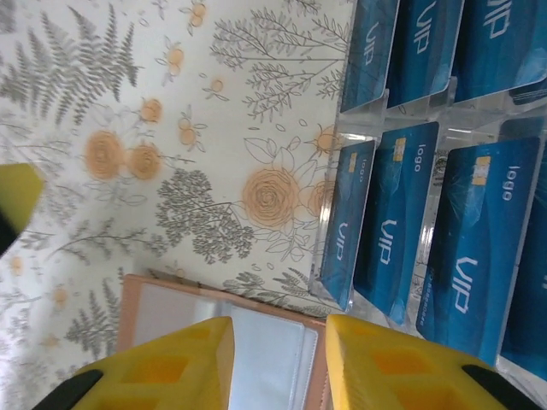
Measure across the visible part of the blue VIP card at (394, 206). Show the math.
Actual span ≈ 8.3 cm
Opposite edges: (377, 306), (409, 127)
Span in pixels = √((409 - 377)² + (306 - 127)²) = 182 px
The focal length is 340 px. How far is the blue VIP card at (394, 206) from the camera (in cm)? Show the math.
Depth = focal length × actual span / span in pixels = 340 × 8.3 / 182 = 15.5 cm
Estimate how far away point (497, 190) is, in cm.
11.6
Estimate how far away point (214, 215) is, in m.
0.241
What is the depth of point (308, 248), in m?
0.221
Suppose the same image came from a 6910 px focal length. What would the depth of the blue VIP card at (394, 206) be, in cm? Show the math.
Depth = focal length × actual span / span in pixels = 6910 × 8.3 / 182 = 315.1 cm
